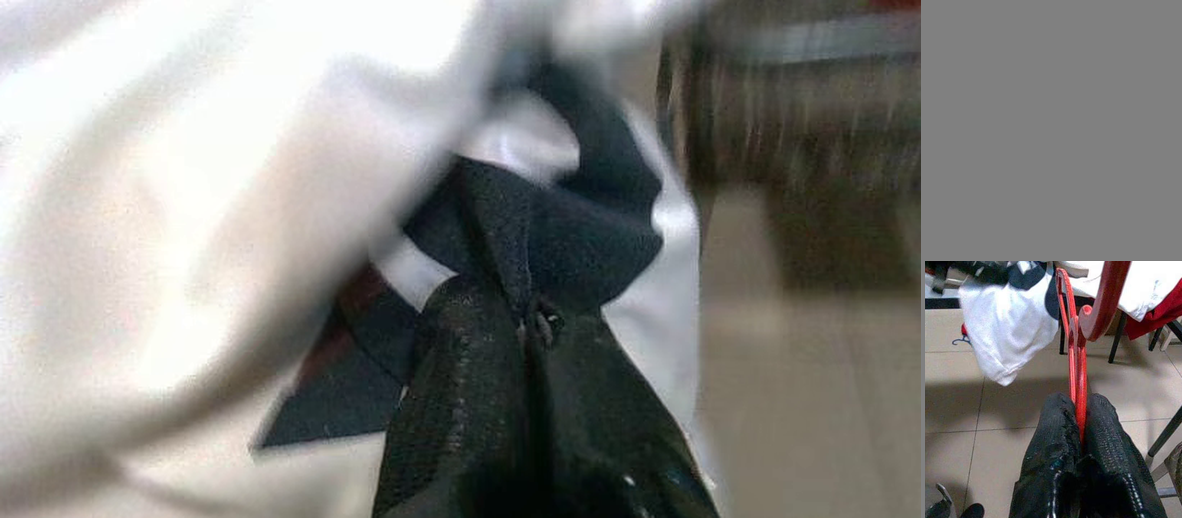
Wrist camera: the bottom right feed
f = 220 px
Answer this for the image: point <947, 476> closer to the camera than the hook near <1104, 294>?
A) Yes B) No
B
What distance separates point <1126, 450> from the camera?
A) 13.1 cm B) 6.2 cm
B
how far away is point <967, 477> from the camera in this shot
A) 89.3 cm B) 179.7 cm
A
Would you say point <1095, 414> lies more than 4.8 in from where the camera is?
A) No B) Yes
A
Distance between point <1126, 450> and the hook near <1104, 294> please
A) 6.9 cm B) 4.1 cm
B
